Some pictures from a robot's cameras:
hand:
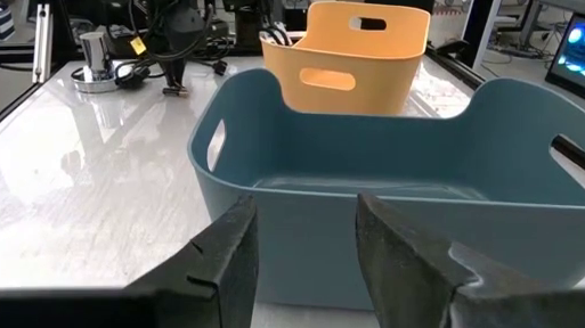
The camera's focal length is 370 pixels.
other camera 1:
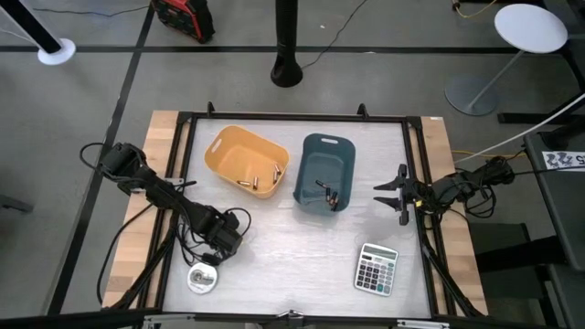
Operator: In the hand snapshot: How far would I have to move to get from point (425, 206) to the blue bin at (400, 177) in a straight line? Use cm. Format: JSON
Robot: {"estimate_cm": 20.2}
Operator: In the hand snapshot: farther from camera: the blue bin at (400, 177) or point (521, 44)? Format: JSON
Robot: {"estimate": "point (521, 44)"}
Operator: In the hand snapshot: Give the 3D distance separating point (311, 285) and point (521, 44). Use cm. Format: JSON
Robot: {"estimate_cm": 383.4}
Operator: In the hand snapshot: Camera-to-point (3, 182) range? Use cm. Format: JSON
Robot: {"estimate_cm": 37.3}
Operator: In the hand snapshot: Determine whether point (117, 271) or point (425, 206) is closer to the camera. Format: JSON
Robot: {"estimate": "point (425, 206)"}
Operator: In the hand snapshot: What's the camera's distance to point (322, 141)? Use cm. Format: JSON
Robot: {"estimate_cm": 36.1}
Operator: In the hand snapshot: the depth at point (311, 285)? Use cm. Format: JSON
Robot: {"estimate_cm": 23.6}
